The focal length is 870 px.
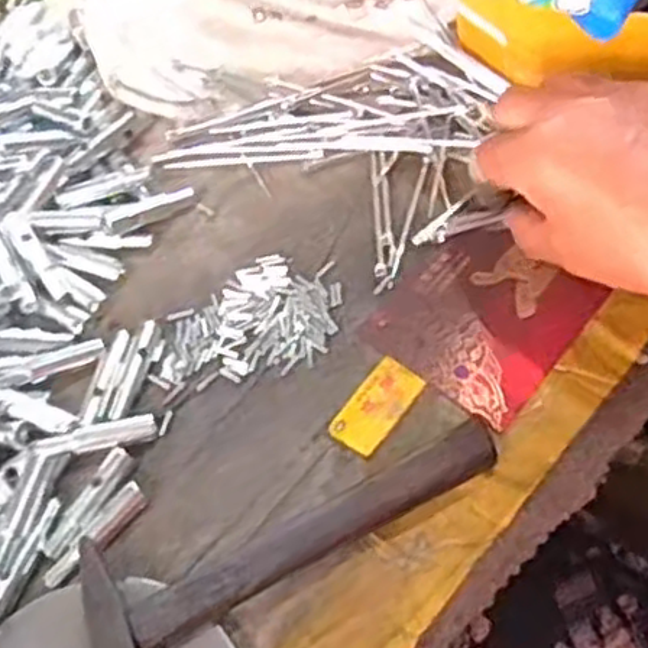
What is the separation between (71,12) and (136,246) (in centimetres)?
19.7

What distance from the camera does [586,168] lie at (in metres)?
0.338

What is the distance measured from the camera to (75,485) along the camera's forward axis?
0.401 metres

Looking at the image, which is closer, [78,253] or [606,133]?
[606,133]

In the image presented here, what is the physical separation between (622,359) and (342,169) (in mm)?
182

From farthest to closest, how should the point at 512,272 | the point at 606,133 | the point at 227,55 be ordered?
the point at 227,55 → the point at 512,272 → the point at 606,133

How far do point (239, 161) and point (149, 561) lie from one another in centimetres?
21.9

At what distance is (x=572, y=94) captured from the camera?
365 millimetres

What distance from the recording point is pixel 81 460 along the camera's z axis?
406mm

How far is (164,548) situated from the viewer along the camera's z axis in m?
0.385

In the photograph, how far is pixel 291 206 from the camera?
1.539ft

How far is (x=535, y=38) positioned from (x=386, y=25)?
11.9cm

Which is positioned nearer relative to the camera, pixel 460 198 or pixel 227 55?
pixel 460 198

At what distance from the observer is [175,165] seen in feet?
1.611

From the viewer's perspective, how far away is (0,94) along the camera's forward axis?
506 millimetres

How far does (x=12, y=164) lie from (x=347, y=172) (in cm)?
17.9

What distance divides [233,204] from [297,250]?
5.1 centimetres

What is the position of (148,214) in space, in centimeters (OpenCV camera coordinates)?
(-9.4, -6.0, 47.5)

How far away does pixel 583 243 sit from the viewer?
0.356 meters

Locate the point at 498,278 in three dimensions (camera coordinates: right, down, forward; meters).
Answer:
(0.086, -0.023, 0.422)

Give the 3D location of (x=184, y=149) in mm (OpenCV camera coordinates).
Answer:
(-79, -100, 496)

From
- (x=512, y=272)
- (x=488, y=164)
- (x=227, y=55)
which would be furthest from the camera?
(x=227, y=55)

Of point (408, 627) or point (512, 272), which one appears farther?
point (512, 272)
